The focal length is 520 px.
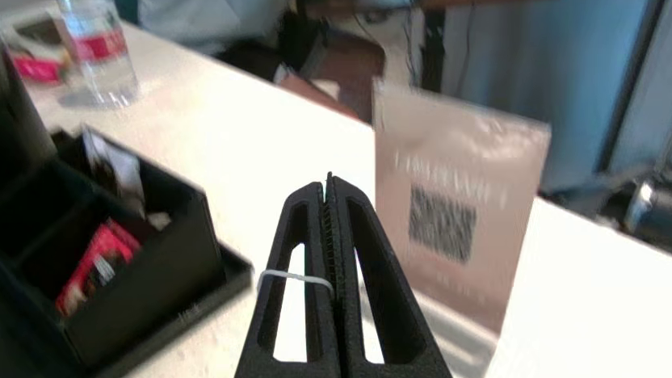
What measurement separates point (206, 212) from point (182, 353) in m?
0.101

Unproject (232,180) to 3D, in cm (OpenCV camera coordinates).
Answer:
(-10.4, -0.8, 51.0)

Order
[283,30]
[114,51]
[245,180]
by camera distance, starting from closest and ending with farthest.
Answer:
[245,180] → [114,51] → [283,30]

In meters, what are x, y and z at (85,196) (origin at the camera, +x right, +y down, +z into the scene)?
(-0.196, 0.006, 0.389)

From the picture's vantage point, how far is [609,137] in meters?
1.496

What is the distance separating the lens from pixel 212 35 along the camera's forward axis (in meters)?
1.122

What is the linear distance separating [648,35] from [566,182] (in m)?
0.487

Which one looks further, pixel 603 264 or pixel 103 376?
pixel 603 264

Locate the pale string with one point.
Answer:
[316, 280]

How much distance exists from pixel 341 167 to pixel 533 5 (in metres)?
1.160

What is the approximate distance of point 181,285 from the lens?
0.344 metres

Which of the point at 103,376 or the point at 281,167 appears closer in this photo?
the point at 103,376

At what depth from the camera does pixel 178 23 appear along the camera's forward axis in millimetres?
1114

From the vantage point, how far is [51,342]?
0.349 meters

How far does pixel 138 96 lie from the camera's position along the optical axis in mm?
679

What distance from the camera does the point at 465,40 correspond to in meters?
1.631

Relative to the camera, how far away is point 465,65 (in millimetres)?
1675

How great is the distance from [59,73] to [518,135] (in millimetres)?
683
